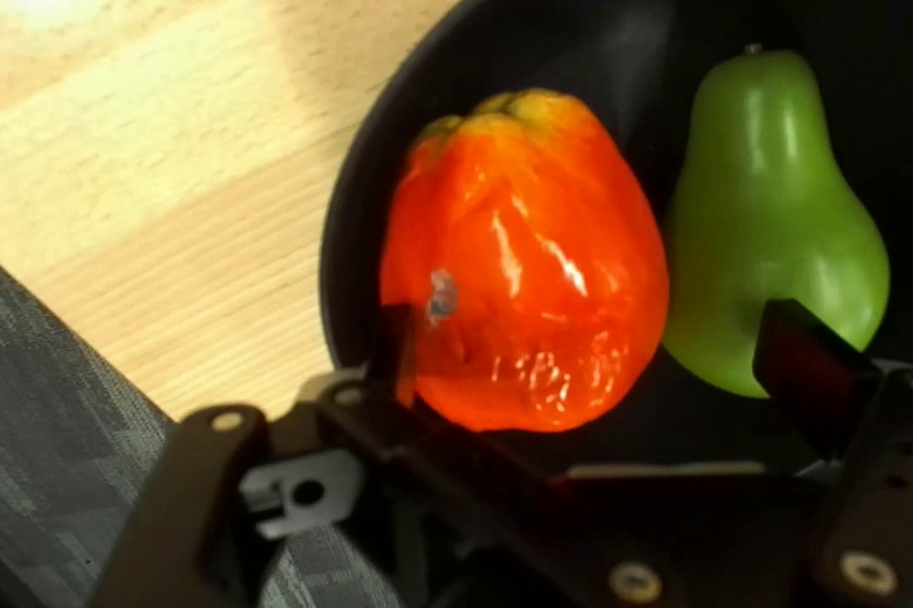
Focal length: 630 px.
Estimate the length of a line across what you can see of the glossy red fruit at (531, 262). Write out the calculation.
Real size: about 6.4 cm
Edge pixels: (413, 309), (652, 216)
Apparent size = sqrt((652 - 413)^2 + (309 - 216)^2) = 256 px
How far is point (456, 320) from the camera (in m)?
0.147
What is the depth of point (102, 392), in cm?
129.1
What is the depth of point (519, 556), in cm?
7.3
